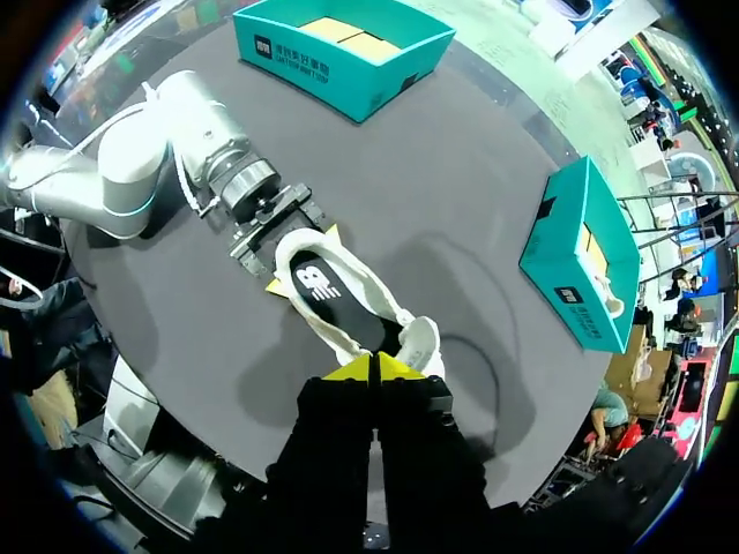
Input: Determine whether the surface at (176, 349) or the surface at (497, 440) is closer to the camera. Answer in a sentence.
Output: Looking at the surface at (176, 349) and the surface at (497, 440), what sits nearer the lens is the surface at (176, 349).
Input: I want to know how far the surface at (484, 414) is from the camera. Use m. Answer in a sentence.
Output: In this image, the depth of the surface at (484, 414) is roughly 0.369 m.
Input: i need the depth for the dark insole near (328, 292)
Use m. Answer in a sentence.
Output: The dark insole near (328, 292) lies at roughly 0.306 m from the camera.
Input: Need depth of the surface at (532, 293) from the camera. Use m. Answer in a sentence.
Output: Looking through the camera, the surface at (532, 293) is about 0.421 m away.
